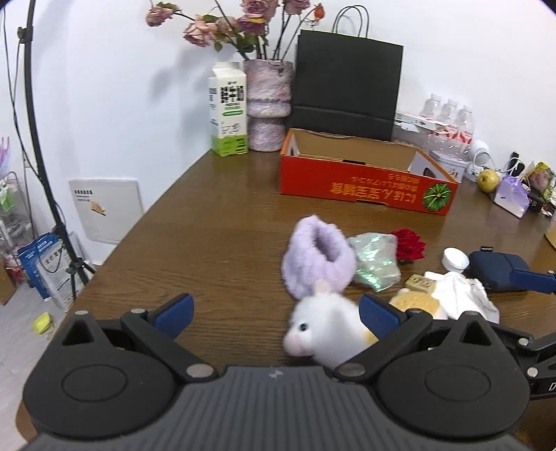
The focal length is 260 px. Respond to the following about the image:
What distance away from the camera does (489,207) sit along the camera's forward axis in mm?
488

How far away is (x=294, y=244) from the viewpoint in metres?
0.248

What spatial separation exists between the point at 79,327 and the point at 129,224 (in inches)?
41.81

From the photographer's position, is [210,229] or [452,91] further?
[452,91]

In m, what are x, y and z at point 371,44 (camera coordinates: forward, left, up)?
(0.465, -0.221, 0.439)

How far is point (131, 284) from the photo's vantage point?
0.257 metres

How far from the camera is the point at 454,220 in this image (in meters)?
0.415

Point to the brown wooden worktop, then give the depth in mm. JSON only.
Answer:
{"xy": [215, 221], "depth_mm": 369}

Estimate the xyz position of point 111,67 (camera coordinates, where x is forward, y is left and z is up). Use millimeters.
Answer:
(618, 567, 563)

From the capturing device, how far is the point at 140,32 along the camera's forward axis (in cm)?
55.4

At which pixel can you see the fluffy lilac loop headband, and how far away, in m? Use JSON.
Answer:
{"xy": [318, 258], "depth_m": 0.229}

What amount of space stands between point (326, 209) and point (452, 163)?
17.84 inches

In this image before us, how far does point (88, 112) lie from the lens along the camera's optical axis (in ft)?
2.336

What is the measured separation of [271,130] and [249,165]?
0.130 m

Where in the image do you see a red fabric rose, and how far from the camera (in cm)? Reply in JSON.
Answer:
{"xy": [409, 244], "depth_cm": 29.3}

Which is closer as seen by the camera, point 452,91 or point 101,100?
point 452,91

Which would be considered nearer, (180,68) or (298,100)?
(298,100)

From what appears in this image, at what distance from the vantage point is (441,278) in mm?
271

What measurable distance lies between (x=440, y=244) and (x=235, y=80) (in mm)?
537

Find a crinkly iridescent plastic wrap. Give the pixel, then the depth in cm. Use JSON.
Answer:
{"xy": [375, 264], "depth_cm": 24.2}

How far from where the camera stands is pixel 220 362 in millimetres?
195
